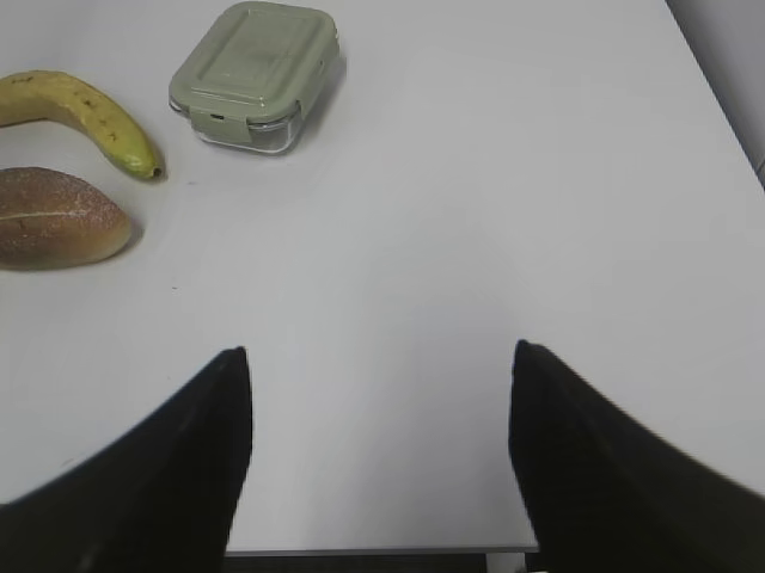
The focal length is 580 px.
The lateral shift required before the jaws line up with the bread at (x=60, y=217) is 20 cm to the left.
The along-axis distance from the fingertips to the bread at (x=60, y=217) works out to 26 cm.
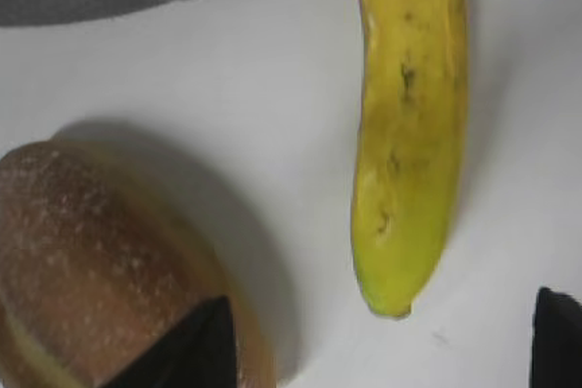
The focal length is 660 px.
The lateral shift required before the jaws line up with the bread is 8 cm to the left.
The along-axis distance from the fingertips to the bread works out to 6 cm.
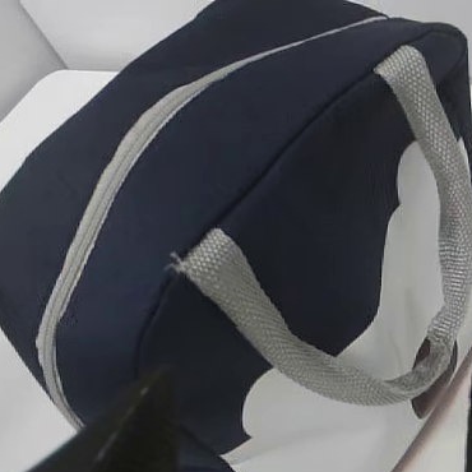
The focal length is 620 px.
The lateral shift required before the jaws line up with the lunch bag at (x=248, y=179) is 2 cm to the left.
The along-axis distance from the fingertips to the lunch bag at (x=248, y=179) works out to 11 cm.
